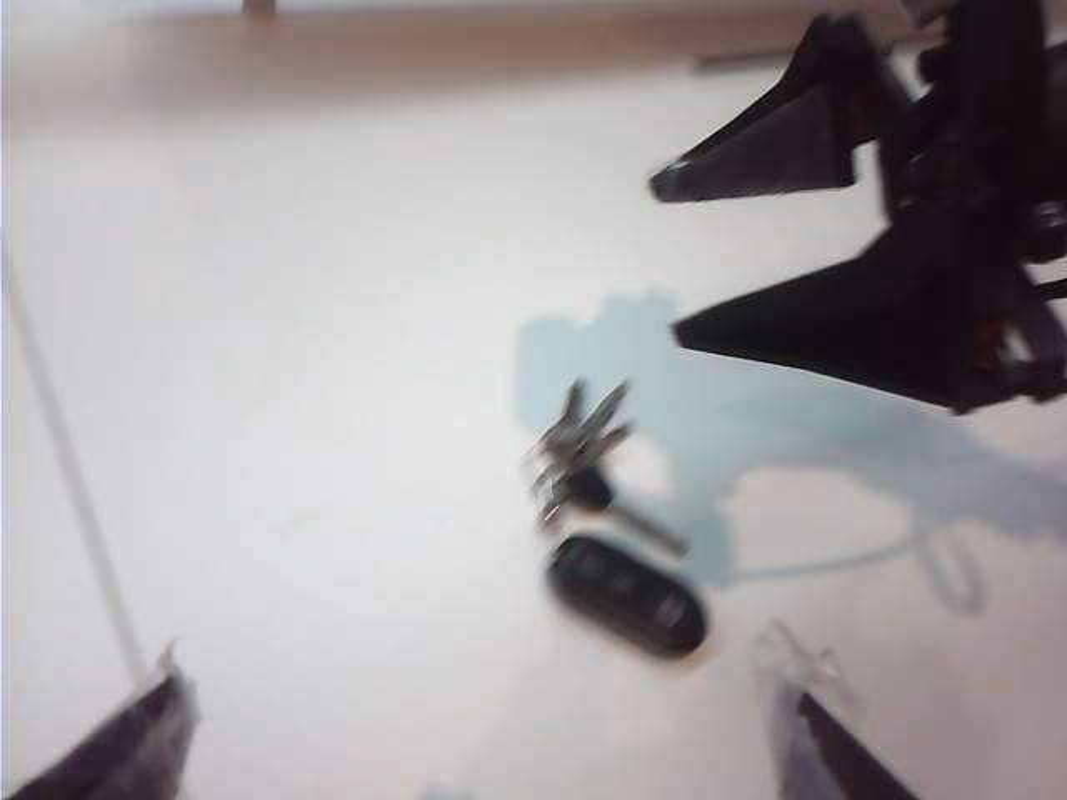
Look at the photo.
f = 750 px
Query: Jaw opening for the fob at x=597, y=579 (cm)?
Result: 2.9 cm
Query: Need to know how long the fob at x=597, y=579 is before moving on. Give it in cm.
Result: 6.8 cm
